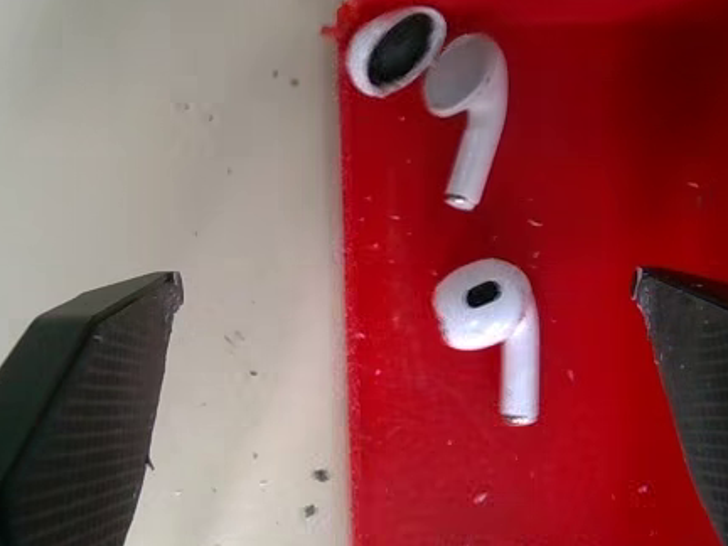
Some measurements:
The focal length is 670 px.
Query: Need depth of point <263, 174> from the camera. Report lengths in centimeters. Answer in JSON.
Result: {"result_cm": 15.2}
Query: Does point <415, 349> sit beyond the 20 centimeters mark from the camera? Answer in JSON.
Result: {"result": false}
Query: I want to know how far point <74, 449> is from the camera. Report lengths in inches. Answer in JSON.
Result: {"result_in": 2.7}
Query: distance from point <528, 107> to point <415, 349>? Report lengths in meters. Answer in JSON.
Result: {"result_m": 0.060}
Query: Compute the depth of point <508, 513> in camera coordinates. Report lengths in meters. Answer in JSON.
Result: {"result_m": 0.153}
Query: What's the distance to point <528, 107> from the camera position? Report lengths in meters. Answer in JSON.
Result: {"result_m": 0.145}
